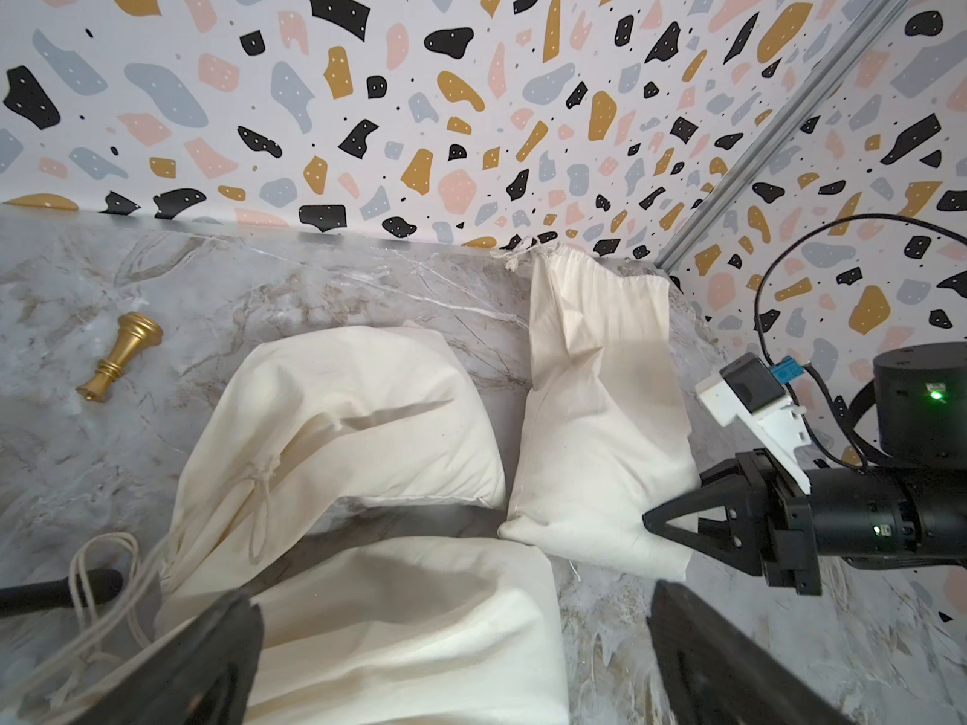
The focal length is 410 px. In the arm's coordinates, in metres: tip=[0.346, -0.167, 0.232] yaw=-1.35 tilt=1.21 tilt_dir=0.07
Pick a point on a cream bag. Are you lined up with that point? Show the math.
Cream bag: at (351, 411)
Where the gripper would land if lowered vertically: (364, 671)
Offset right in the image ≈ -0.024 m
Offset up in the image ≈ 0.134 m
Image right, in the arm's axes = (cos(yaw), sin(yaw)) = (cos(-1.35), sin(-1.35)) = (0.219, -0.976)
Image up, in the arm's axes = (-sin(yaw), cos(yaw)) = (0.976, 0.219)
Move = offset right × image right + offset up × image up = -0.024 × (0.219, -0.976) + 0.134 × (0.976, 0.219) = (0.126, 0.053) m
Target = tip + move = (0.346, -0.167) + (0.126, 0.053) = (0.472, -0.114) m
Length of the move = √(0.126² + 0.053²) = 0.137 m
Lined up (within 0.02 m)? 0.137 ≥ 0.02, so no
